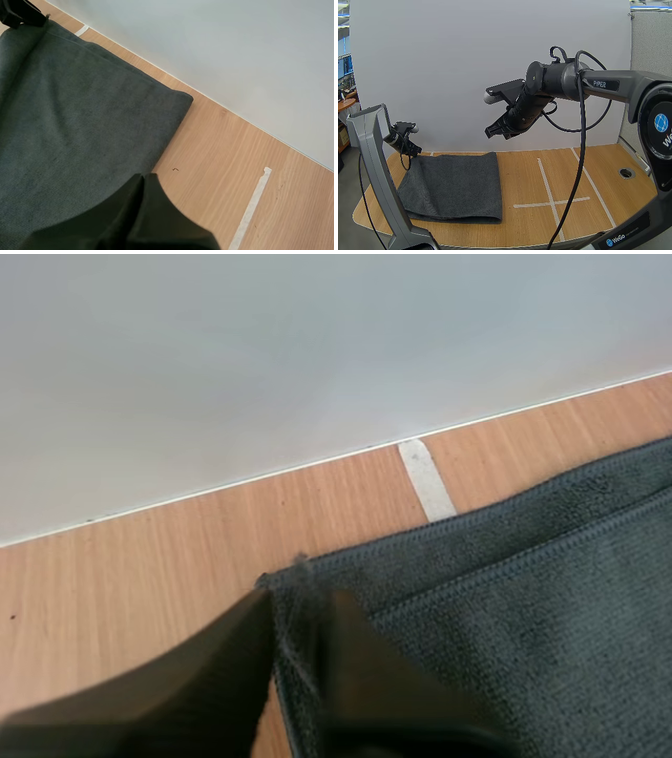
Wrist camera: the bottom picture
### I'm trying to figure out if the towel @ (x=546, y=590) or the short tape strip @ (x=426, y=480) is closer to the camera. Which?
towel

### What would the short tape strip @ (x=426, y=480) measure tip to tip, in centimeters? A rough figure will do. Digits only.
3

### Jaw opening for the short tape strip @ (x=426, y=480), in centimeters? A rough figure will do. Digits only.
1

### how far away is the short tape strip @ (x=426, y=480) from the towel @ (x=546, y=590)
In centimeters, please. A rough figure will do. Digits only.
6

